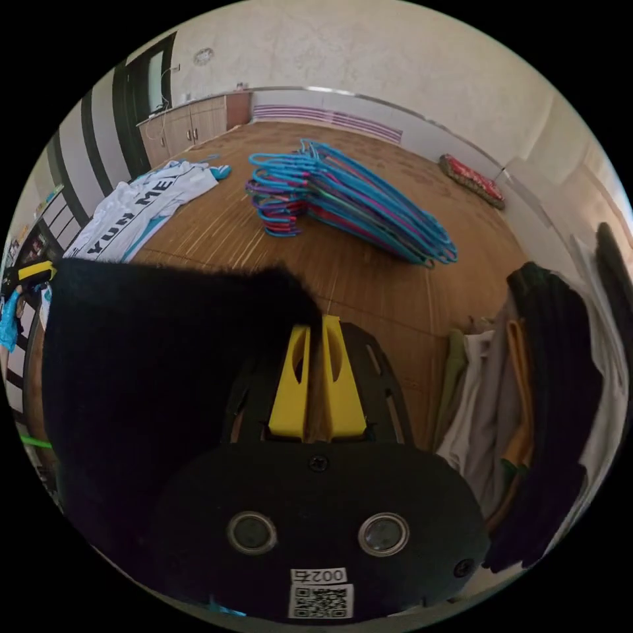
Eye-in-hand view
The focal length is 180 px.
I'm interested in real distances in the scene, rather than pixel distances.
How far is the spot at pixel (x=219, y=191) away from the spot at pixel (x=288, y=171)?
30.8 centimeters

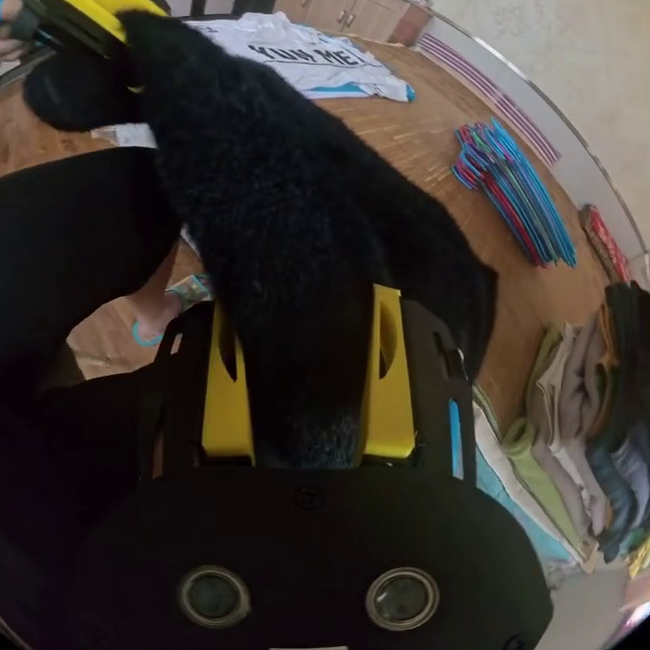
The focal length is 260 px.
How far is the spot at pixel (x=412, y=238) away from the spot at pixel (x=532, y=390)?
31.2 centimeters

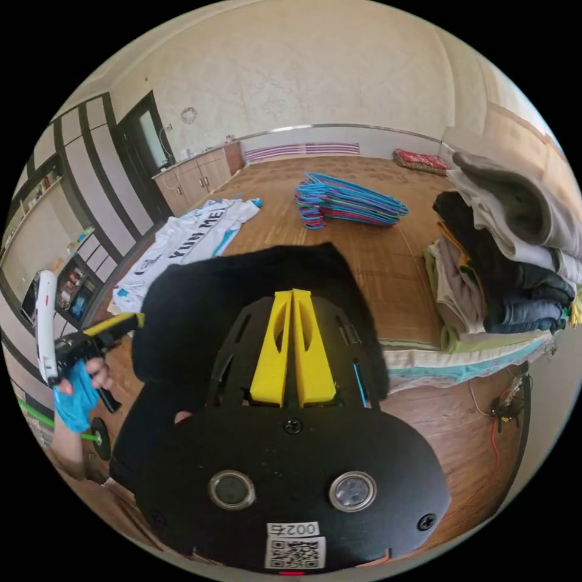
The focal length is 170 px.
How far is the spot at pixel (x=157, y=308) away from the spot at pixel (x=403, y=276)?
64.2 centimeters

